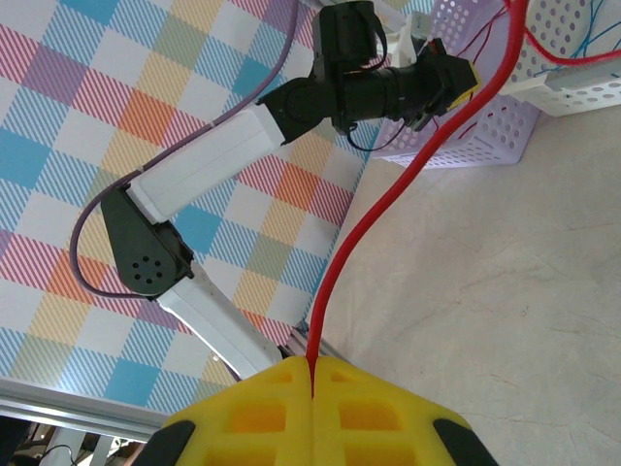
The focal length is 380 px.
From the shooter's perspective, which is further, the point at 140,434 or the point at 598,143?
the point at 140,434

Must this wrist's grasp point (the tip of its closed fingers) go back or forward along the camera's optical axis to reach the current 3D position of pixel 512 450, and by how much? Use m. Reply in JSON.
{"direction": "forward", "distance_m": 0.244}

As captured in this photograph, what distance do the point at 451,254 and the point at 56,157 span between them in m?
0.730

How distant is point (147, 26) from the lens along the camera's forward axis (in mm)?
765

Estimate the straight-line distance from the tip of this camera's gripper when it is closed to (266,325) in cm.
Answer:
81.0

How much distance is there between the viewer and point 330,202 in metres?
0.912

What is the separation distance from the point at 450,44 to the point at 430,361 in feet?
1.775

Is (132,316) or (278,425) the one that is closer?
(278,425)

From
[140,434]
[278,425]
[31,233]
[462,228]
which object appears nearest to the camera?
[278,425]

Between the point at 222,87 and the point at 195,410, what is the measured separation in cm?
84.2

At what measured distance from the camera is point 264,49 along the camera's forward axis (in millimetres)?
843

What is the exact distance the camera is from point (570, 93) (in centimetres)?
37.1

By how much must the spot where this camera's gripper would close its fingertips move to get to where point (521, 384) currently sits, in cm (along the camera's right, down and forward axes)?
(20.0, 10.6, 26.0)

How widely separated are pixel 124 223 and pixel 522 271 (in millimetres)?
423

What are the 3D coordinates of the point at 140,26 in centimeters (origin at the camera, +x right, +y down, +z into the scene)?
(-33.4, -41.8, 76.0)

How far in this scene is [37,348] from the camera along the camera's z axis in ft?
2.412

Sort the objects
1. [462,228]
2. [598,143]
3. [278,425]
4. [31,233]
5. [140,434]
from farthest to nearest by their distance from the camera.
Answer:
[140,434] → [31,233] → [462,228] → [598,143] → [278,425]

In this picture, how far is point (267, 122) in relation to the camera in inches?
16.37

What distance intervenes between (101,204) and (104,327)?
480 mm

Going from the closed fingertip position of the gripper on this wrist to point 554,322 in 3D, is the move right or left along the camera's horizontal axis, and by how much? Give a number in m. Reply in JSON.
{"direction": "right", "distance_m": 0.227}

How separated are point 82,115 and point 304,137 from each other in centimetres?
45.5

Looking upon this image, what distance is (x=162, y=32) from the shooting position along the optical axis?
2.540 ft

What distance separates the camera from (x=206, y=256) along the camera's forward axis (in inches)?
32.55

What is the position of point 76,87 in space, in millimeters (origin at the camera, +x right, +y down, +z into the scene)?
(-445, -284, 731)

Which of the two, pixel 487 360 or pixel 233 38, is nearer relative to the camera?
pixel 487 360

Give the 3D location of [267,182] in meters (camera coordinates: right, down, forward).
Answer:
(-0.087, -0.118, 0.860)

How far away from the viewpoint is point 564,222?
14.80 inches
